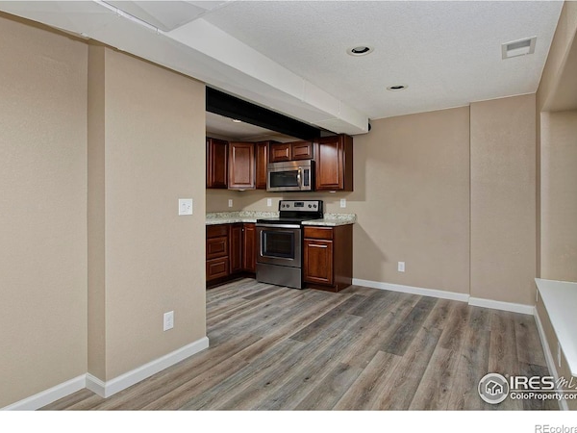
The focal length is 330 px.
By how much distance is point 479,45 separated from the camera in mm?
2436

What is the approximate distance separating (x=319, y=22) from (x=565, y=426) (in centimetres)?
233

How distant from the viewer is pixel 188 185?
2.56 m

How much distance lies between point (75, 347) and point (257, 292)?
2.41 m

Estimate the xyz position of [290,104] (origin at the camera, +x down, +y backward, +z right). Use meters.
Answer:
(-1.06, -3.14, 0.02)

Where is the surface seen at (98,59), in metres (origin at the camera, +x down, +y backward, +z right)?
(-0.98, -2.08, -1.19)

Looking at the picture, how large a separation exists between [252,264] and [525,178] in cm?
360

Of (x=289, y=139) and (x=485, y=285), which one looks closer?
(x=485, y=285)

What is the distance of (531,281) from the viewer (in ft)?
11.5

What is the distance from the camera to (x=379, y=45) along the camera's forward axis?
2438mm

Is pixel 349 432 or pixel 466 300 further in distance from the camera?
pixel 466 300

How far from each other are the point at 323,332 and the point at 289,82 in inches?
89.1

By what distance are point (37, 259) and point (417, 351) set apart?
2721 mm

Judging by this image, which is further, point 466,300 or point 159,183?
point 466,300

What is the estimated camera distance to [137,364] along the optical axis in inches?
87.8

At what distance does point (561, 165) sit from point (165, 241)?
3334 mm

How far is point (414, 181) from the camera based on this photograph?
14.0 ft

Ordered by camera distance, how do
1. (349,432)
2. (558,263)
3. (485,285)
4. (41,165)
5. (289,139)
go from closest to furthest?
(349,432)
(41,165)
(558,263)
(485,285)
(289,139)

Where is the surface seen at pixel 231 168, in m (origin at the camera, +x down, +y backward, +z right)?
(-0.75, -5.27, -0.90)

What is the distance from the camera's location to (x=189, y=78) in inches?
100

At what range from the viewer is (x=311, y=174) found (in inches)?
188

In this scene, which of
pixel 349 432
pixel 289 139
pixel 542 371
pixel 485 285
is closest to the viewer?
pixel 349 432

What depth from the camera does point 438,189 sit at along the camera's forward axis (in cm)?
413
